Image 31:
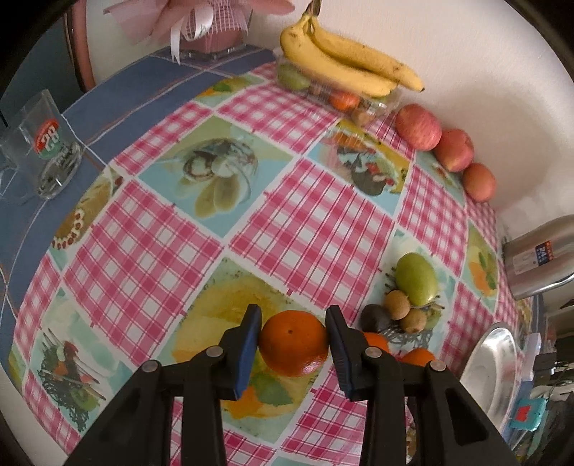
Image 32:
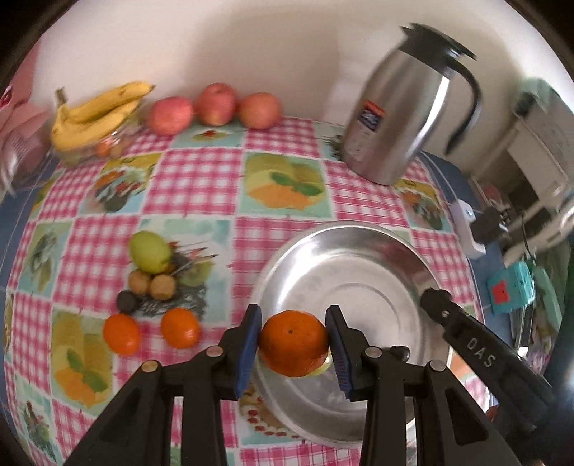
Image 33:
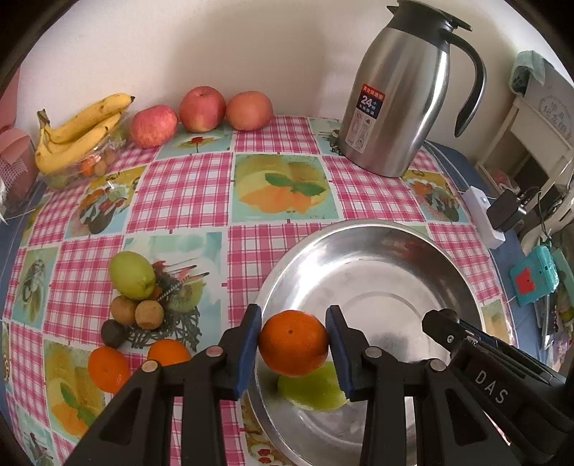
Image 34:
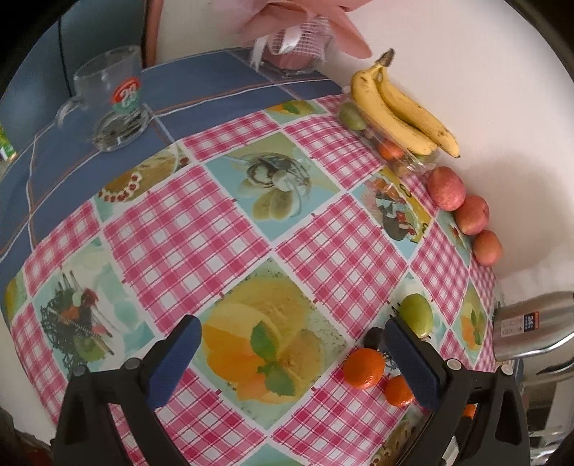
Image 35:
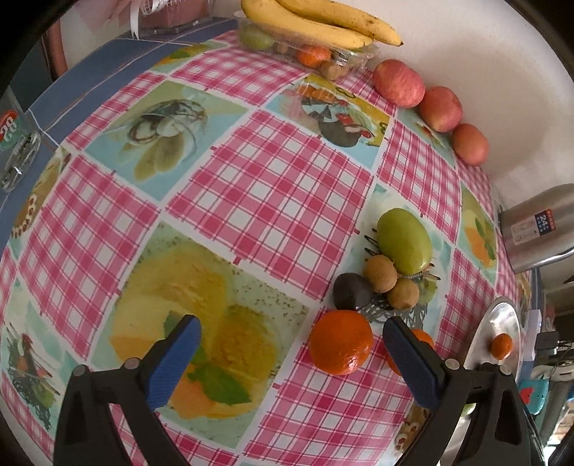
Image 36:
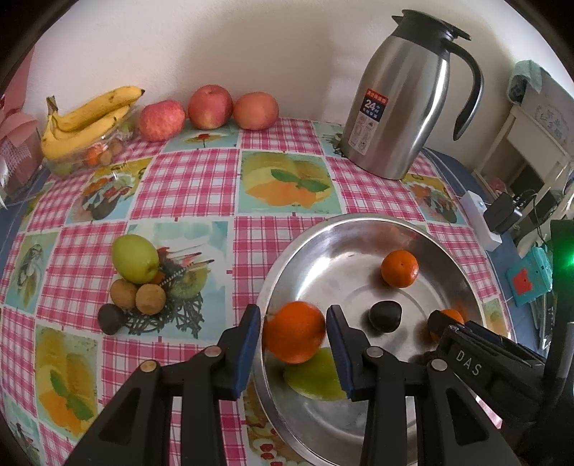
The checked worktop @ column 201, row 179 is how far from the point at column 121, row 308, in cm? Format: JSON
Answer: {"answer_cm": 16.7}
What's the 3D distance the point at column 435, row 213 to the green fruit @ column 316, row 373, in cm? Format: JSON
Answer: {"answer_cm": 28.8}
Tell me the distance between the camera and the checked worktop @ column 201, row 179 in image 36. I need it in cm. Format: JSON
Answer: {"answer_cm": 23.4}
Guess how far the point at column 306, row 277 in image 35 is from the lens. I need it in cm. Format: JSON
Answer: {"answer_cm": 14.4}
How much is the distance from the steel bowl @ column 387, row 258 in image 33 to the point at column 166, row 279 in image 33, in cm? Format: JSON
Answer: {"answer_cm": 21.6}
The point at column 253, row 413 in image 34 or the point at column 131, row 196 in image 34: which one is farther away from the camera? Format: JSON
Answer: {"answer": "point at column 131, row 196 in image 34"}
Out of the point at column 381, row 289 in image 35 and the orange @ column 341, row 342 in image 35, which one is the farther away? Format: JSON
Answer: {"answer": "point at column 381, row 289 in image 35"}
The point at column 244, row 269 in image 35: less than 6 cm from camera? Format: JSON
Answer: {"answer": false}
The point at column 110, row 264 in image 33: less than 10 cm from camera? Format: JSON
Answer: {"answer": false}
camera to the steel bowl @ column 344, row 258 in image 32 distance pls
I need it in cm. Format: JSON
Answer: {"answer_cm": 24.7}
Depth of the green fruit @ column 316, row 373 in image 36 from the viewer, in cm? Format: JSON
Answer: {"answer_cm": 12.4}
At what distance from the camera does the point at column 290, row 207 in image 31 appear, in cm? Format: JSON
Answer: {"answer_cm": 19.5}
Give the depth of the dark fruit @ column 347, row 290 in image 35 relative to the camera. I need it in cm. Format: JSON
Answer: {"answer_cm": 13.2}
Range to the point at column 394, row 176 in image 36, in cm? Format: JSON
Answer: {"answer_cm": 29.9}
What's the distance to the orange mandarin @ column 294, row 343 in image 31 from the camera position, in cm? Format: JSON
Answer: {"answer_cm": 9.6}
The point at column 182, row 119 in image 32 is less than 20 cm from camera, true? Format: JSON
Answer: {"answer": false}
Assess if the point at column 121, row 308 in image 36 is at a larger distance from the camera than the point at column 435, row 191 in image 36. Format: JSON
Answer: {"answer": false}
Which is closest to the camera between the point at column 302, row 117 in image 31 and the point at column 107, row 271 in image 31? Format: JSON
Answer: {"answer": "point at column 107, row 271 in image 31"}
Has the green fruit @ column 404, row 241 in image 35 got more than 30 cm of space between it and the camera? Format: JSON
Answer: {"answer": false}
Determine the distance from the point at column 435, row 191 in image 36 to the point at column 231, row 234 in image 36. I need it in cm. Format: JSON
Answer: {"answer_cm": 33.7}
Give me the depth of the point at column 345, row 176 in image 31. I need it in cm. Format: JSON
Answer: {"answer_cm": 22.1}
